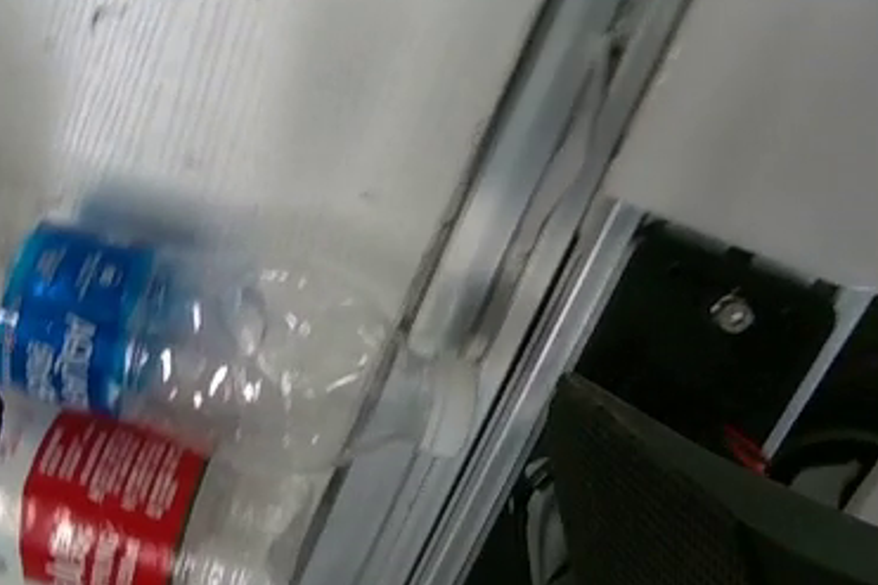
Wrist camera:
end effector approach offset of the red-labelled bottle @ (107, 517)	4.4 cm
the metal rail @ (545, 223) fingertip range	18.8 cm
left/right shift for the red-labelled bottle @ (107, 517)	left by 5.7 cm
